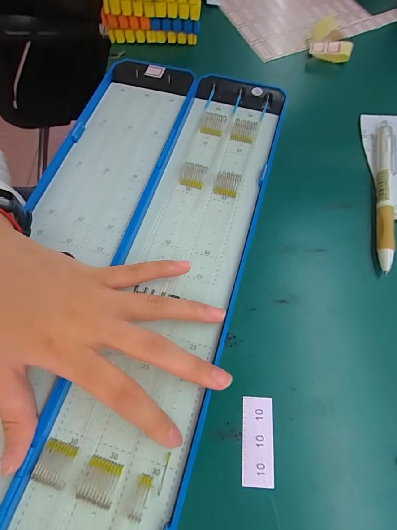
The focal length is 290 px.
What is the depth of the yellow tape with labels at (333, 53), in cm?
29.6
